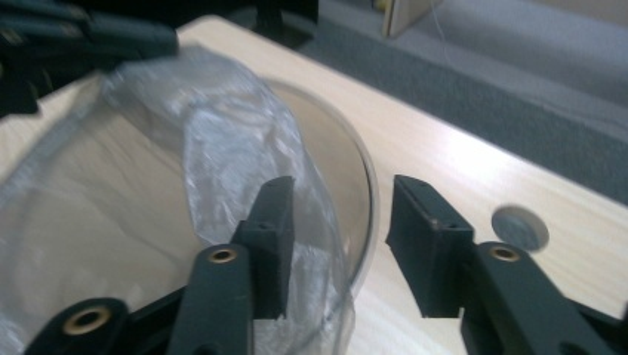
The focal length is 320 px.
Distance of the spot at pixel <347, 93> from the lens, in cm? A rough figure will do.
Depth: 42 centimeters.
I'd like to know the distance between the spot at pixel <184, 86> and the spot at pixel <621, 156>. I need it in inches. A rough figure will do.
Around 60 inches, point to point.
